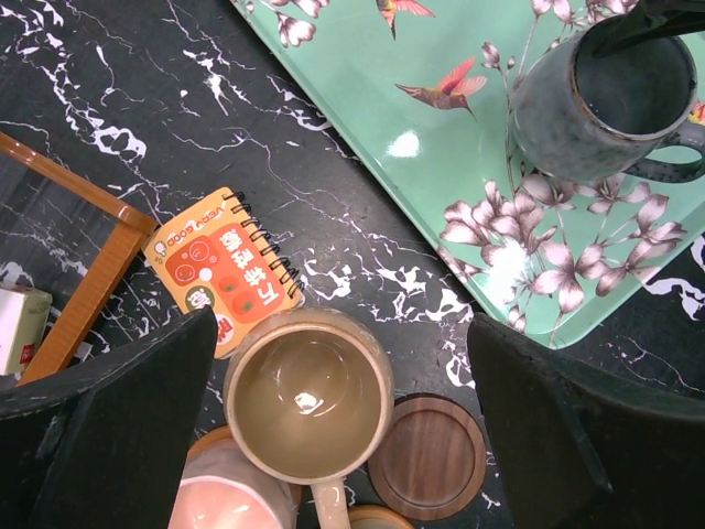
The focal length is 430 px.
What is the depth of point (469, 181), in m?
0.337
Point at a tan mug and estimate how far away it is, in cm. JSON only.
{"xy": [310, 396], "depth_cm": 31.1}
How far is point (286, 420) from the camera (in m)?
0.296
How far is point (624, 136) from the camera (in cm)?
25.1
